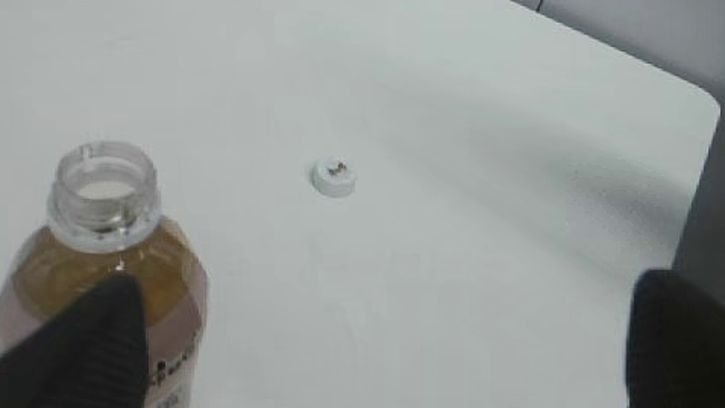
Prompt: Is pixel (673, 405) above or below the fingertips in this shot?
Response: below

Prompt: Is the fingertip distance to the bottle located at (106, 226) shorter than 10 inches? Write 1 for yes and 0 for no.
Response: 1

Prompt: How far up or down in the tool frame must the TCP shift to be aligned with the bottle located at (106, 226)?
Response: 1.1 inches down

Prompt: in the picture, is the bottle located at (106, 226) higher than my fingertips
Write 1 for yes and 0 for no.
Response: 1

